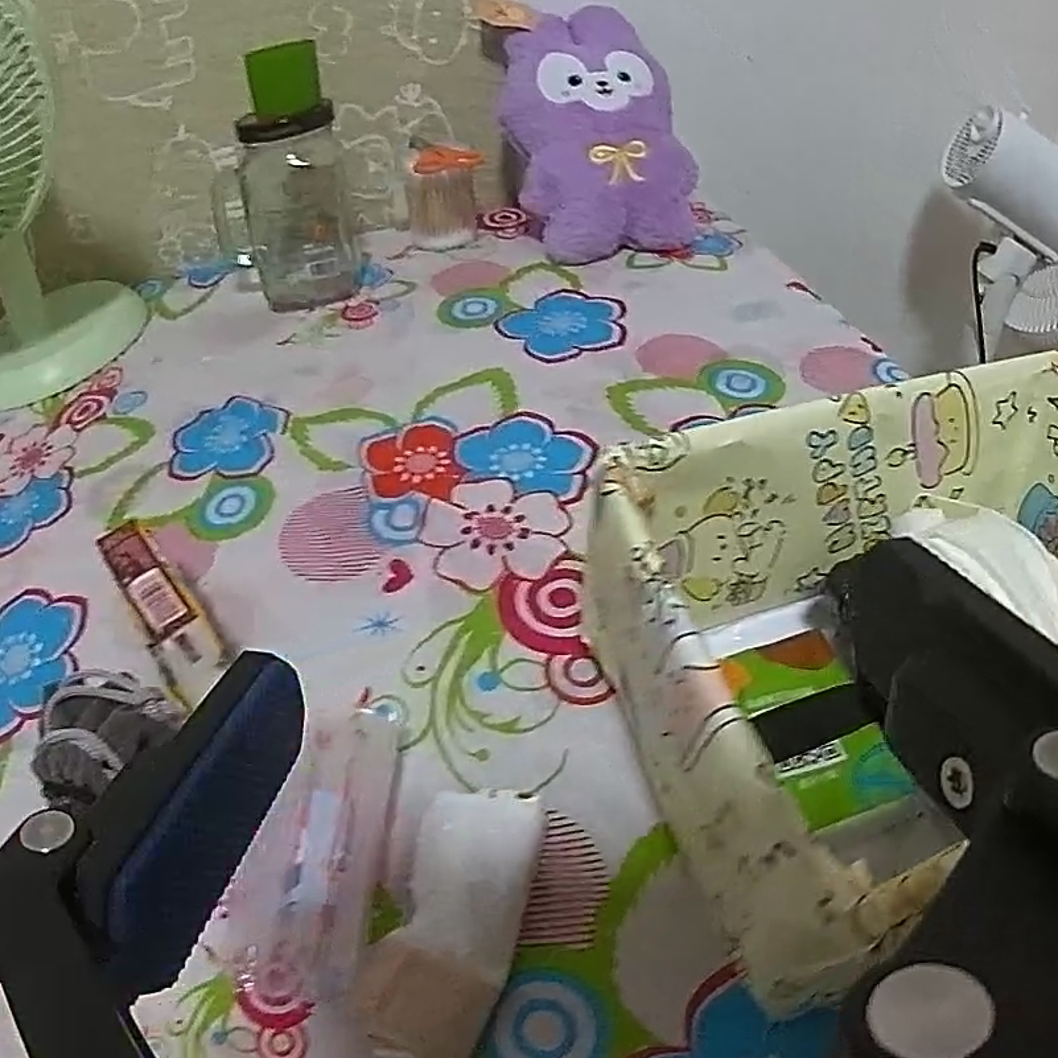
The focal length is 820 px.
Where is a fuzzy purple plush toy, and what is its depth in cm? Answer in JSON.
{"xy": [585, 98], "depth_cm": 56.6}
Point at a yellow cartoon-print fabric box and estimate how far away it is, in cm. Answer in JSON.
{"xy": [725, 521], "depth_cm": 26.1}
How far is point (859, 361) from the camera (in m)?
0.469
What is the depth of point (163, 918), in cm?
6.5
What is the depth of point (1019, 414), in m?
0.290
